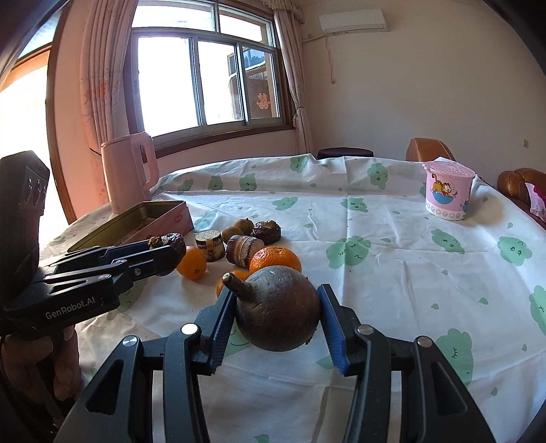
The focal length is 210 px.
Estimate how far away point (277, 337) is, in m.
0.089
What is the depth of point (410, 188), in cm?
35.3
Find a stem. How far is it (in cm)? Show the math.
Location: (240, 287)
Endpoints: (222, 276), (255, 298)
Size in pixels = sqrt((255 - 222)**2 + (298 - 276)**2) = 40 px
True size ~ 1.9 cm
Depth = focal length * true size / size in pixels = 210 * 1.9 / 40 = 10.0 cm
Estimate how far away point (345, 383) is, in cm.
10.0
